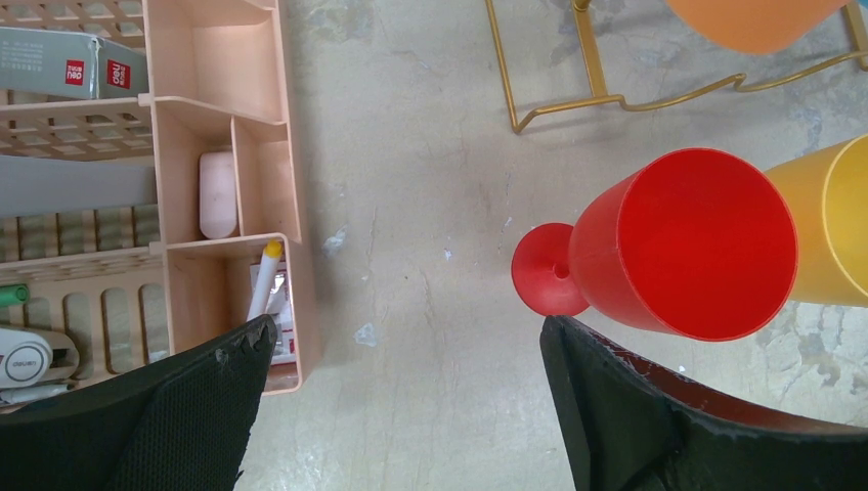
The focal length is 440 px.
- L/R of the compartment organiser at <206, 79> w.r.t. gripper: left
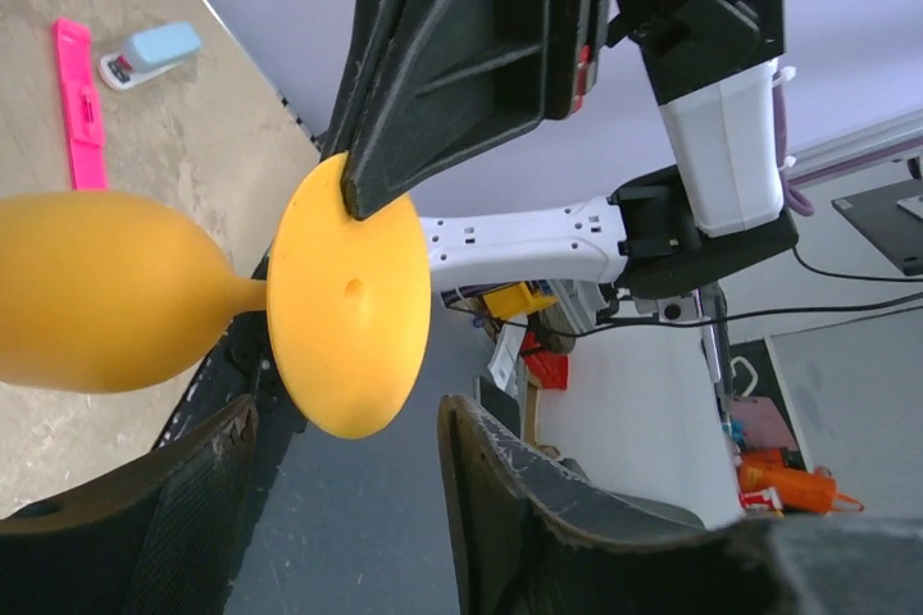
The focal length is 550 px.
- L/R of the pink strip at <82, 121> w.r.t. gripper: left
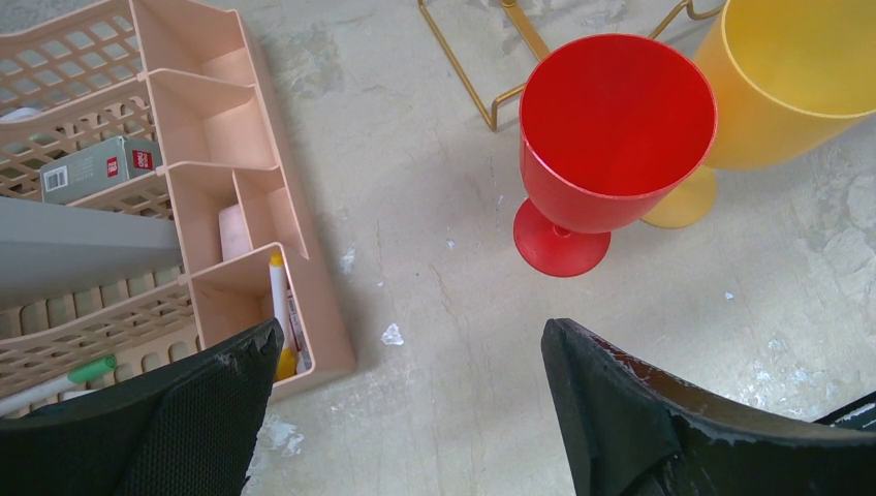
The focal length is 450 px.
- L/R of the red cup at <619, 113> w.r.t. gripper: right
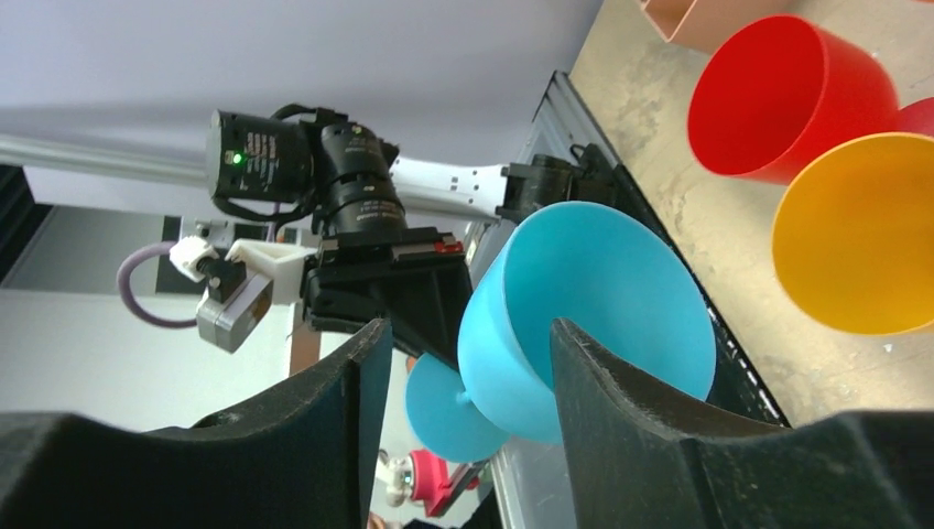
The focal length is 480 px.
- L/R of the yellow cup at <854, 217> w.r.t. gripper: right
